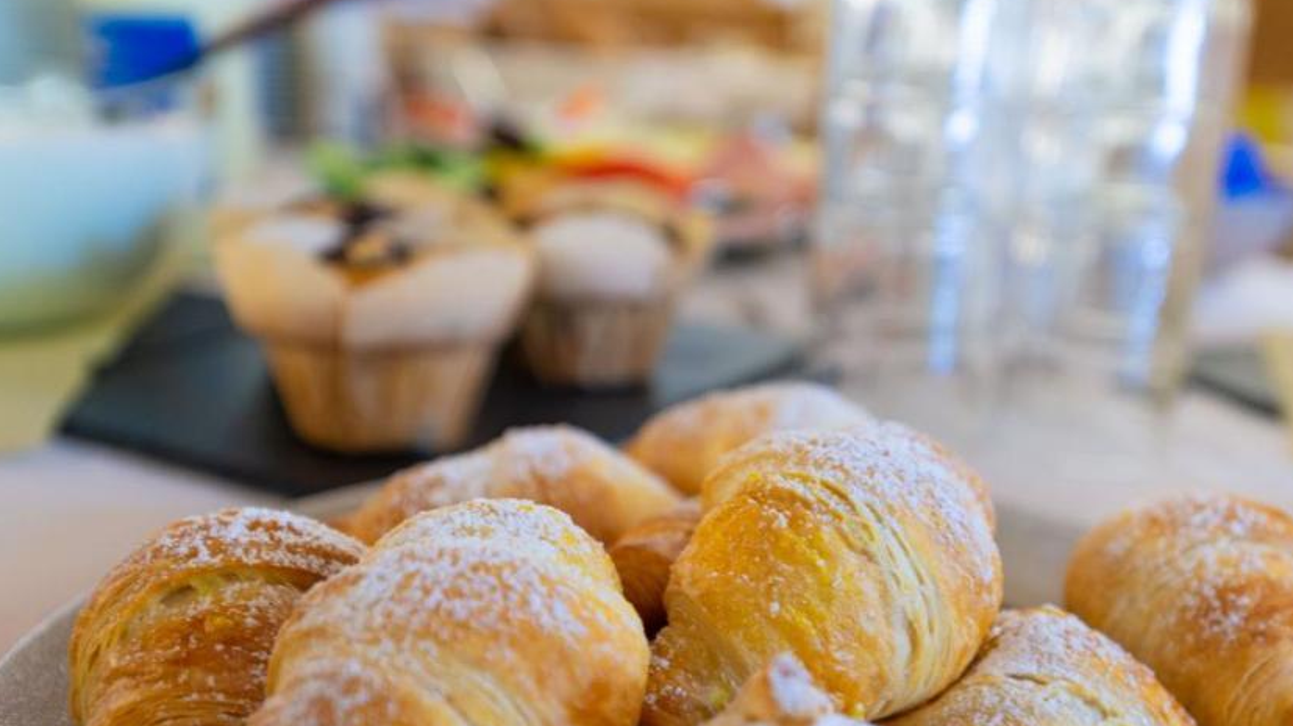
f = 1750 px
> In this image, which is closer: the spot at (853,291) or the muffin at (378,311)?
muffin at (378,311)
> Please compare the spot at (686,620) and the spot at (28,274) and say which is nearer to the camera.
spot at (686,620)
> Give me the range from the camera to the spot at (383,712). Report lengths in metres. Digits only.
0.235
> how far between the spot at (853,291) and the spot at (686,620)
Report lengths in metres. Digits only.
0.321
